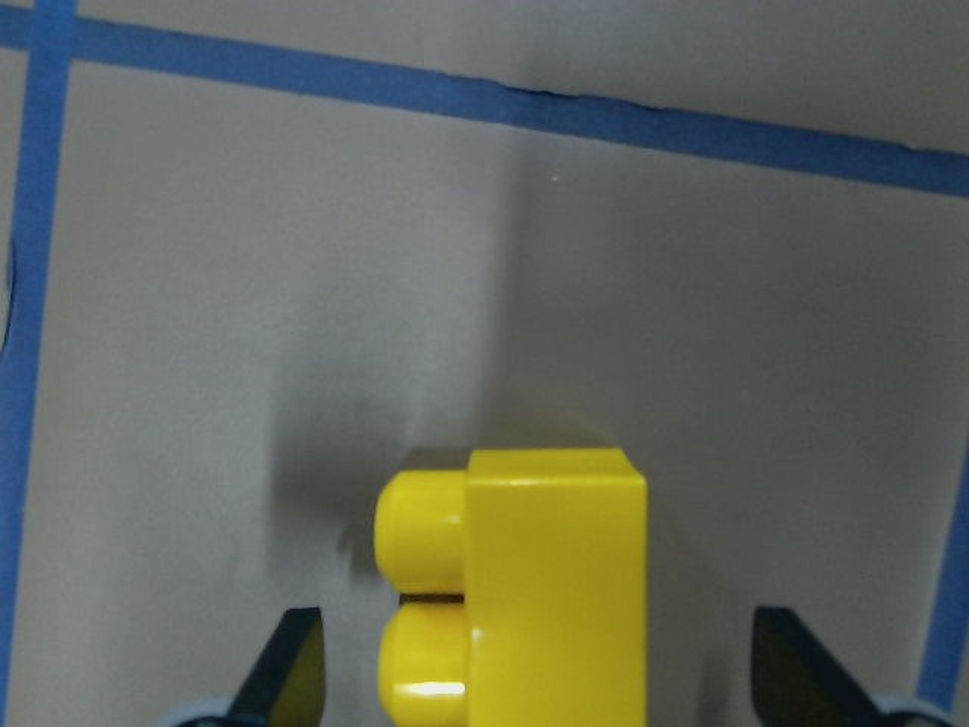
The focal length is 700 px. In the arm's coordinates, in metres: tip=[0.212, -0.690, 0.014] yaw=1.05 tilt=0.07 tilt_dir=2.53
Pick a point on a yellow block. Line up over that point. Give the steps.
Yellow block: pixel (533, 533)
Spot straight below the gripper: (543, 618)
Gap right in the picture: about -0.003 m
Gap up in the picture: about 0.023 m
Picture right, in the arm's axes = (cos(yaw), sin(yaw)) = (cos(1.05), sin(1.05)) = (0.498, 0.867)
Picture up, in the arm's axes = (-sin(yaw), cos(yaw)) = (-0.867, 0.498)
Move = gap right * picture right + gap up * picture up = -0.003 * (0.498, 0.867) + 0.023 * (-0.867, 0.498) = (-0.021, 0.009) m
New position = tip + move = (0.212, -0.690) + (-0.021, 0.009) = (0.191, -0.681) m
Distance to move = sqrt((-0.021)^2 + 0.009^2) = 0.023 m
Lined up already (within 0.02 m)? 0.023 >= 0.02, so no
